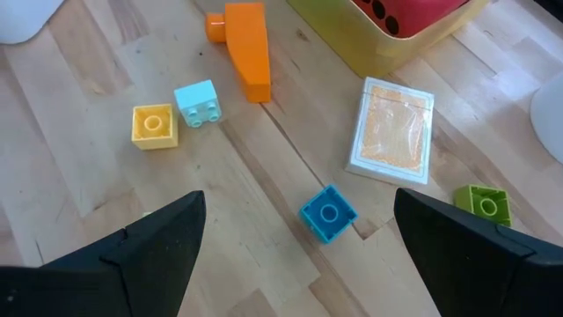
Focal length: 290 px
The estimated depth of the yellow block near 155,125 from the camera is 23.9 cm.
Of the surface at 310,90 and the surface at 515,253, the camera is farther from the surface at 310,90.
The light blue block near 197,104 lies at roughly 23.2 cm from the camera.
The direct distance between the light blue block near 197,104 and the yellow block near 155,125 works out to 4.2 cm.
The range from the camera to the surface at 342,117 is 27.1 cm.
